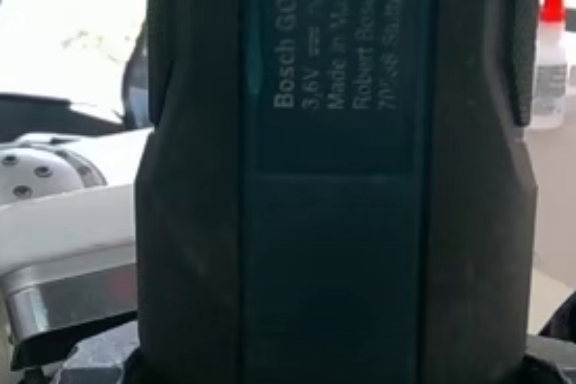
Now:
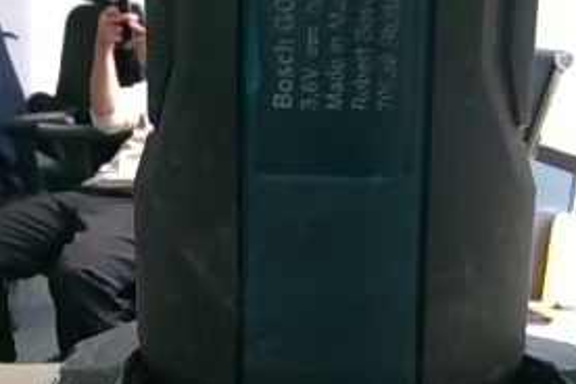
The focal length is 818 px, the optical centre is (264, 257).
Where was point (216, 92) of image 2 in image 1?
on the gripper
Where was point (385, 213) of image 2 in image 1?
moved
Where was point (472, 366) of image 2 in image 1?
on the gripper
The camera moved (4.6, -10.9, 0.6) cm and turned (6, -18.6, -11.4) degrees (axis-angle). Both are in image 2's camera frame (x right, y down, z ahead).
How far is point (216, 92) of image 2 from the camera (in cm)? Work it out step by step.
Same point in image 1: it moves with the camera, so can't triangulate
Depth by eye: about 6.7 cm
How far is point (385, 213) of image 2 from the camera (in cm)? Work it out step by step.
Same point in image 1: it moved, so can't triangulate
Depth by eye: about 6.7 cm
